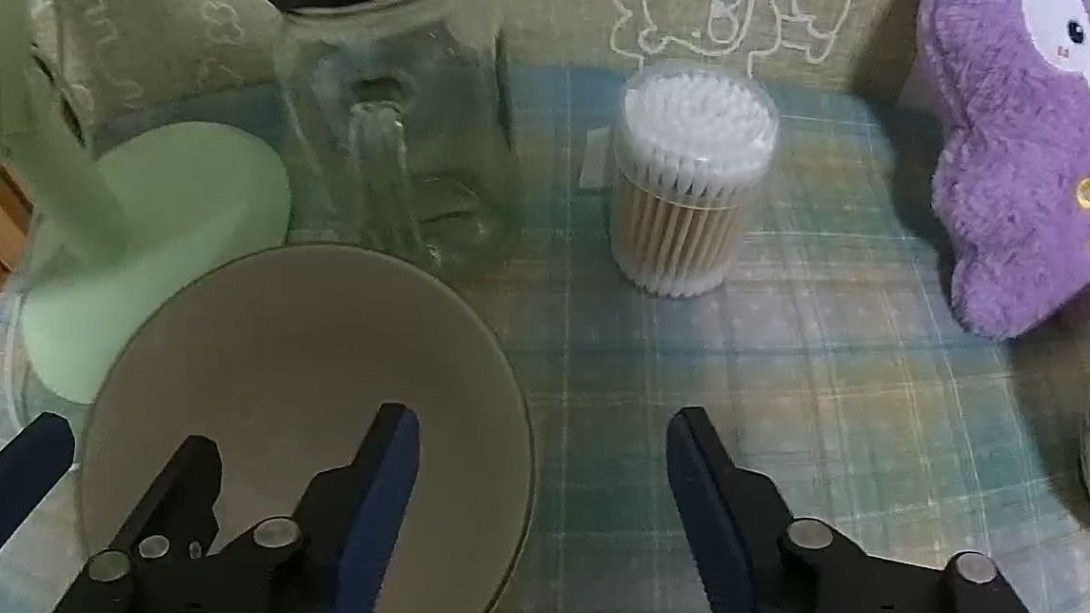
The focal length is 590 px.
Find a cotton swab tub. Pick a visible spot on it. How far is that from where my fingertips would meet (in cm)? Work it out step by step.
Where the fingertips would meet: at (546, 433), depth ≈ 12.9 cm
Cotton swab tub: at (689, 189), depth ≈ 18.4 cm
Forward = object depth - fingertip depth = 18.4 - 12.9 = 5.5 cm
Right of the fingertips ≈ 4.7 cm
Down from the fingertips ≈ -6.3 cm
Total distance = √(forward² + right² + down²) = √(5.5² + 4.7² + (-6.3)²) = 9.6 cm
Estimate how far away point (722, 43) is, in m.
0.28
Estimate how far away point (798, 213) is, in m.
0.25
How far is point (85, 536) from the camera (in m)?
0.11
